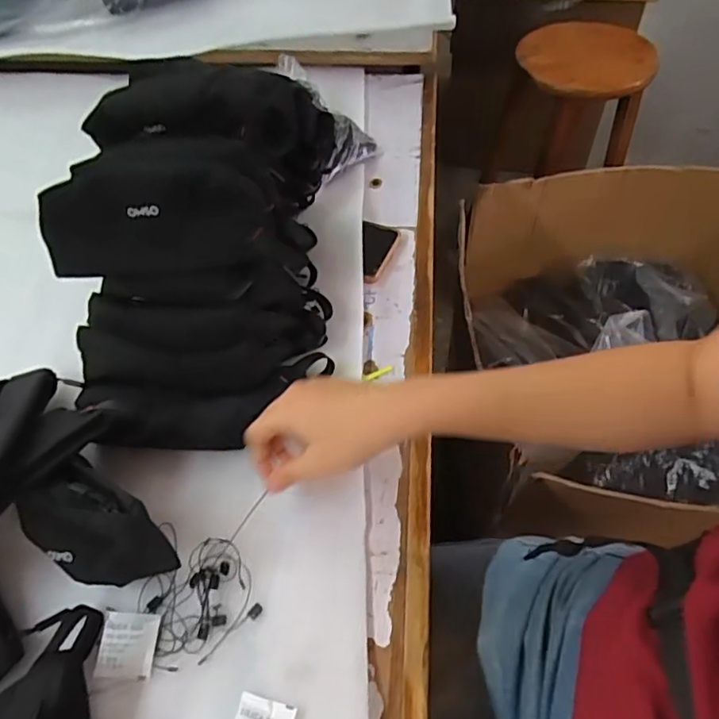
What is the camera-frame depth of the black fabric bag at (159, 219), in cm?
49.0
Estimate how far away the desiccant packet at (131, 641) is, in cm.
39.7
